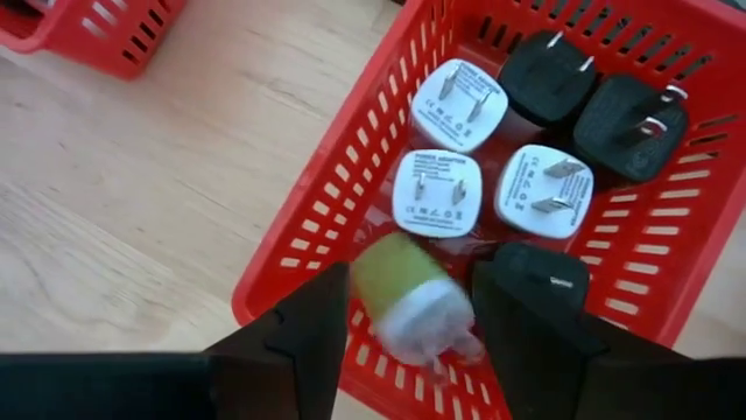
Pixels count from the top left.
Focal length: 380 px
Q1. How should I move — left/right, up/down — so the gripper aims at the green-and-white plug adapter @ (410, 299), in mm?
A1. 1 millimetre to the left, 4 millimetres down

